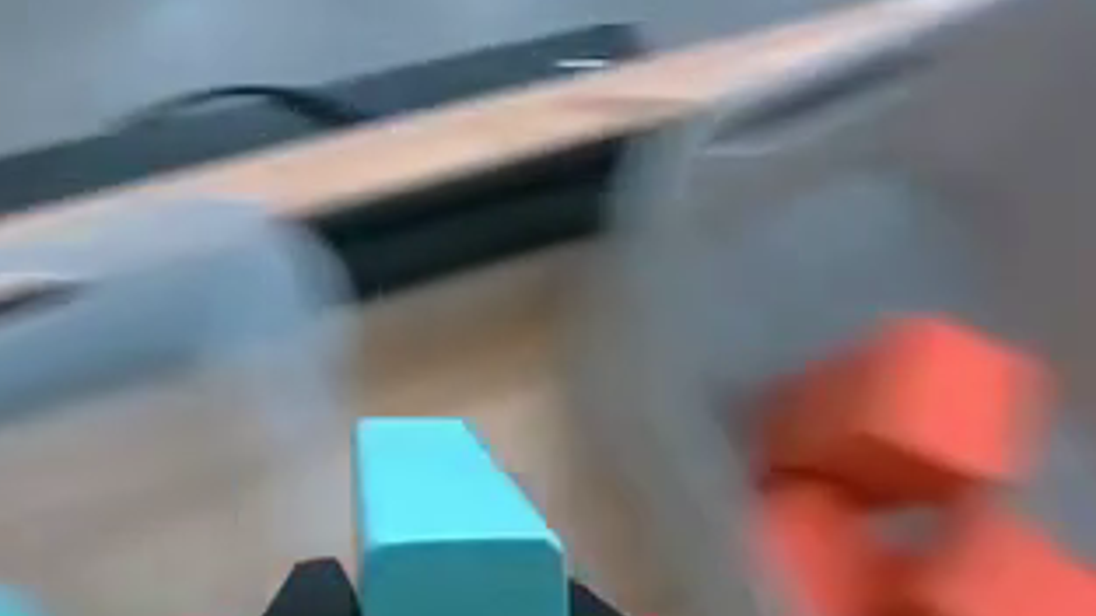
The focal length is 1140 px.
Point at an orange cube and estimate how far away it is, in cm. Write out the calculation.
Location: (905, 418)
Opposite edges: (761, 409), (1041, 409)
Size in the image = 1041 - 761 = 280 px
Physical size ≈ 6.1 cm
Depth = focal length · physical size / size in the image = 1140 · 6.1 / 280 = 24.8 cm
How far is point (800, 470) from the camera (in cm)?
25.7
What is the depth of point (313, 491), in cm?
26.6
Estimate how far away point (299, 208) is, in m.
0.269
